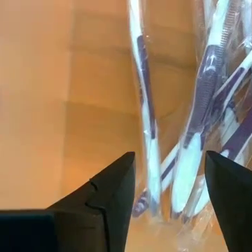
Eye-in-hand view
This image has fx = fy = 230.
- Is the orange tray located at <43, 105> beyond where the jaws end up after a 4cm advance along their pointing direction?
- yes
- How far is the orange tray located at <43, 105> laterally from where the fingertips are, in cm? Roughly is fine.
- Around 9cm to the left.
